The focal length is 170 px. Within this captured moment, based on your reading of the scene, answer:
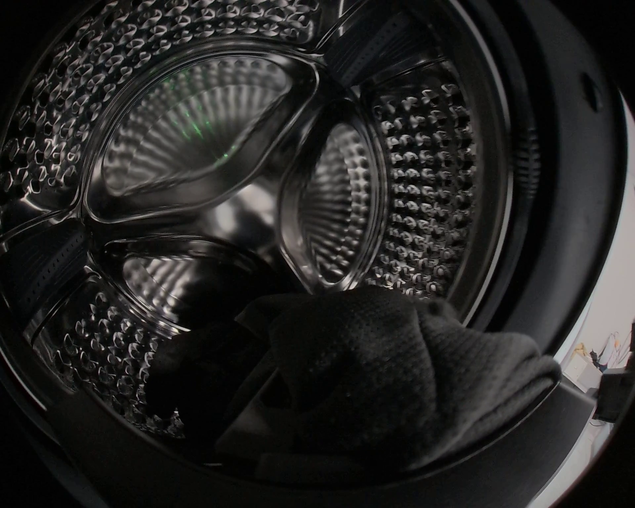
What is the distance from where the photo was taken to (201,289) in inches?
9.16

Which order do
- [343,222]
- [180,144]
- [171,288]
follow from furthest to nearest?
[343,222] → [171,288] → [180,144]

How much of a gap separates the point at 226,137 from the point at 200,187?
0.071 meters

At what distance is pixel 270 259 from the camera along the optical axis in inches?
9.80

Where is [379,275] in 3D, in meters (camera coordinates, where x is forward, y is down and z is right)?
(0.306, 0.039, 0.115)

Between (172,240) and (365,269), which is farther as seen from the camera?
(365,269)

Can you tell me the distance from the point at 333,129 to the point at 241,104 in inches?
5.46

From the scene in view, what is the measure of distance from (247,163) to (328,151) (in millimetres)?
124

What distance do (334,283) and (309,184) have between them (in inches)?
7.77

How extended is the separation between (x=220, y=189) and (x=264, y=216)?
0.064 meters

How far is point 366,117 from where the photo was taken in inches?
9.43

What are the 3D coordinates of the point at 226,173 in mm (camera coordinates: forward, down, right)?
(177, -95, -108)

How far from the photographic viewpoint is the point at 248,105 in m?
0.173

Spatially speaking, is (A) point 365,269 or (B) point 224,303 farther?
(A) point 365,269

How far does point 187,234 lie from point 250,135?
0.485 ft

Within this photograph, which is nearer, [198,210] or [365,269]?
[198,210]

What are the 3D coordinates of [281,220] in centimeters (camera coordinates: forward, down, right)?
(22.0, -4.4, -4.7)

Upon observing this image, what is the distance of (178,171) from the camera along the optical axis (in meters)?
0.161

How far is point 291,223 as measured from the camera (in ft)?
0.771

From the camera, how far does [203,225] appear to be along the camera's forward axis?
0.624 feet

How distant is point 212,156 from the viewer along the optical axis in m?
0.171

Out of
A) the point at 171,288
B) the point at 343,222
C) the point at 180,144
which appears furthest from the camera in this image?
the point at 343,222
